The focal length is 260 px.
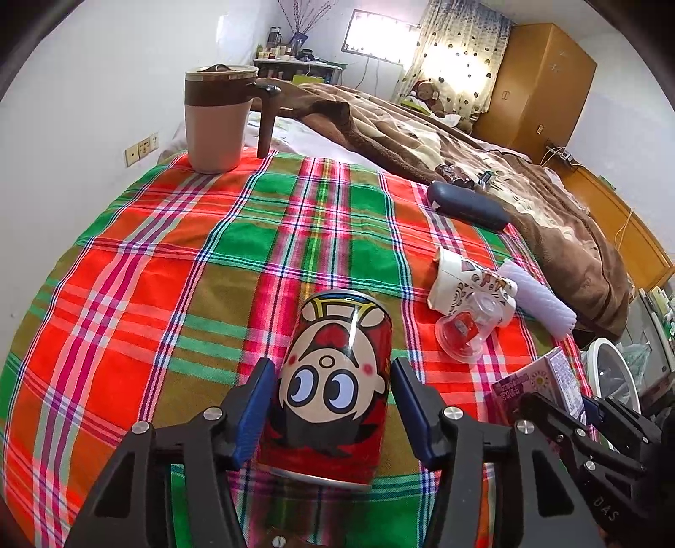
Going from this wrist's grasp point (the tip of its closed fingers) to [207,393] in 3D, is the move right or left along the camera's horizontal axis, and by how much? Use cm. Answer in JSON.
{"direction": "left", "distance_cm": 6.8}

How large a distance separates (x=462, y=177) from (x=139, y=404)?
31.63 inches

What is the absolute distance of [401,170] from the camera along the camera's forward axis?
0.505m

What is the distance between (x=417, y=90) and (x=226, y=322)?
8.597ft

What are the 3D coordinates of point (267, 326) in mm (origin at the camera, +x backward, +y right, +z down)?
(-155, -41, 19)

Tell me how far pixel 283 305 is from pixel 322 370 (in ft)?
0.266

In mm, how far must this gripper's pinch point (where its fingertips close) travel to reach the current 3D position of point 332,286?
69

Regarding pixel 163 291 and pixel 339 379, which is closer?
pixel 339 379

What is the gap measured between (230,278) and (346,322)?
0.102 m

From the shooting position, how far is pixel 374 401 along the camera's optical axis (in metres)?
0.091

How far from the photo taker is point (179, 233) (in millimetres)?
187

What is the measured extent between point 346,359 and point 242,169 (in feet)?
0.930

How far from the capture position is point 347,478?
7.5cm

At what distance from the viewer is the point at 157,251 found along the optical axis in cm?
16.9

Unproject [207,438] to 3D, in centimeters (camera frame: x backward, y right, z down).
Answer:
(-6.2, -3.7, 4.2)

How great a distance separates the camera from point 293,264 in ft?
0.631

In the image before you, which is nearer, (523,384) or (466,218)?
(523,384)

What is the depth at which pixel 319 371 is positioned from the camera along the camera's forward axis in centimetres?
9.4

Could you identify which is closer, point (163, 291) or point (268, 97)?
point (163, 291)

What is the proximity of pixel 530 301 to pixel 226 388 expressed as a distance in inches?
10.60

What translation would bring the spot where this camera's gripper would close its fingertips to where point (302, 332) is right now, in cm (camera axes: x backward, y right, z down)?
(2.0, -1.3, -1.9)

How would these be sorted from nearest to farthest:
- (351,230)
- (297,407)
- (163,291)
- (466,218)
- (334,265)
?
(297,407) → (163,291) → (334,265) → (351,230) → (466,218)

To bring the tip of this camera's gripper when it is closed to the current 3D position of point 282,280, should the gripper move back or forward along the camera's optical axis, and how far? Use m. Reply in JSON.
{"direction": "forward", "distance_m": 0.049}

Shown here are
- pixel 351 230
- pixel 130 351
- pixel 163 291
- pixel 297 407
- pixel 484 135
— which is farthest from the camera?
pixel 484 135

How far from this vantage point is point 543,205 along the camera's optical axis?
0.888 meters

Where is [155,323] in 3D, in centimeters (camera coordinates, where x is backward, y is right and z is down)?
(-13.5, -11.3, 1.7)

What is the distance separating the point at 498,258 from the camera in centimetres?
27.7
